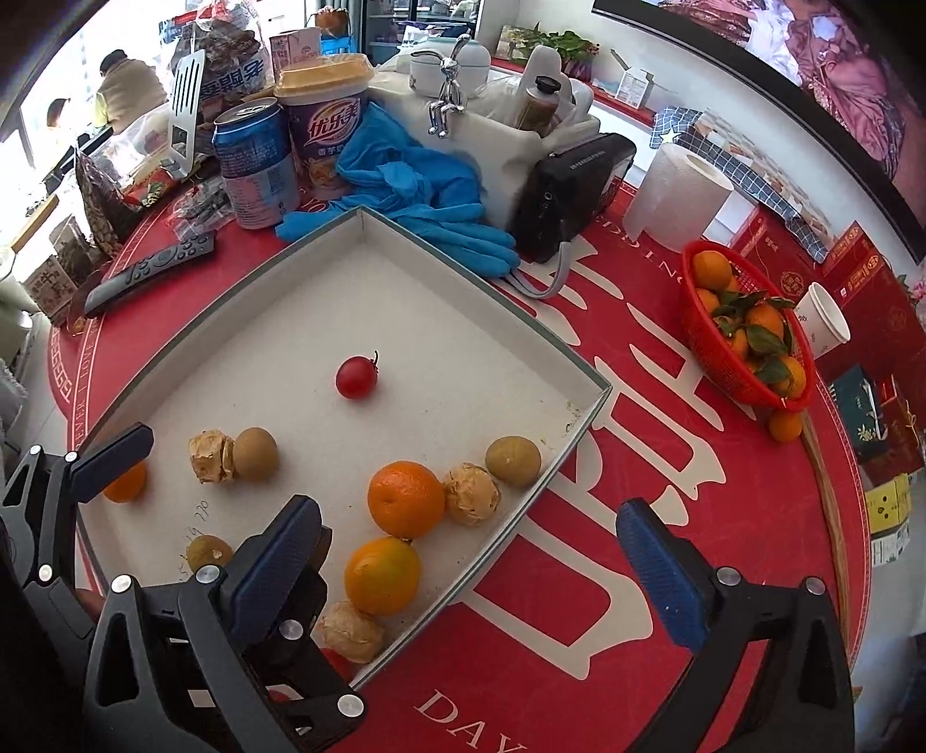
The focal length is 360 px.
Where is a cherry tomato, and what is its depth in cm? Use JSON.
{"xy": [357, 377], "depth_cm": 17.5}
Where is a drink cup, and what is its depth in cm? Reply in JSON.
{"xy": [327, 128], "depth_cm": 20.3}
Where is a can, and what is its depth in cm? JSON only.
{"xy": [255, 168], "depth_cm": 19.3}
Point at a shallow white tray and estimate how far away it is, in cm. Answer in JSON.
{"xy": [425, 299], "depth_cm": 22.5}
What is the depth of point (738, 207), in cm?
93.5
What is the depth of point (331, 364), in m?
0.197
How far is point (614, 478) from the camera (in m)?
0.192
